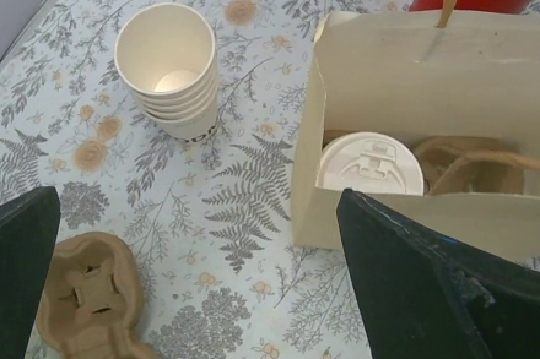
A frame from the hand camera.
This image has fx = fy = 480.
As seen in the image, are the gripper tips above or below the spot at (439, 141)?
Below
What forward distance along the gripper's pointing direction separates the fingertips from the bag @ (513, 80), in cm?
17.2 centimeters
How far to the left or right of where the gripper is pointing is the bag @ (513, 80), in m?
Right: 0.222 meters
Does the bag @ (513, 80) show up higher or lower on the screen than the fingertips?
Higher
